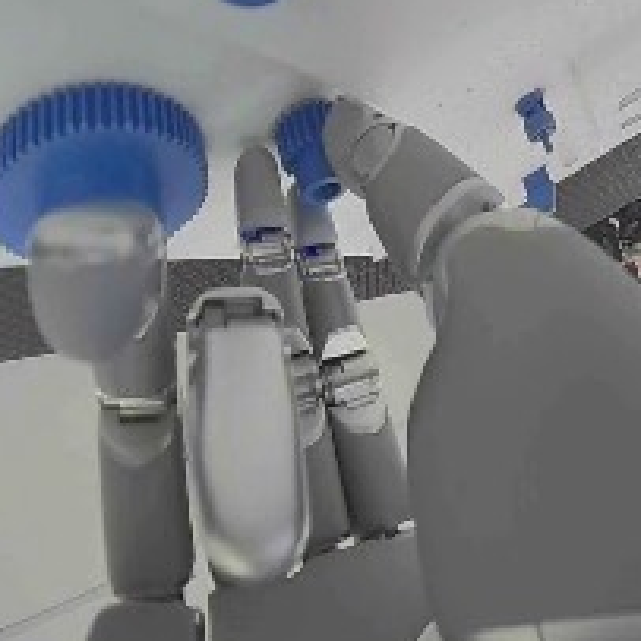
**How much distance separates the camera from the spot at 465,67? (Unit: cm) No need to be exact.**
Looks like 12 cm.

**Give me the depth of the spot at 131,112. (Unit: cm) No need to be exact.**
Estimated at 9 cm.

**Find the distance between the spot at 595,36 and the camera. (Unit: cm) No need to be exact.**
Its depth is about 13 cm.

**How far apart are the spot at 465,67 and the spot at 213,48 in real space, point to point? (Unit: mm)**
81 mm

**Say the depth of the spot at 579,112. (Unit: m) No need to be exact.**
Looks like 0.18 m.

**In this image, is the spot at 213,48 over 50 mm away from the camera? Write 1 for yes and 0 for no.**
1

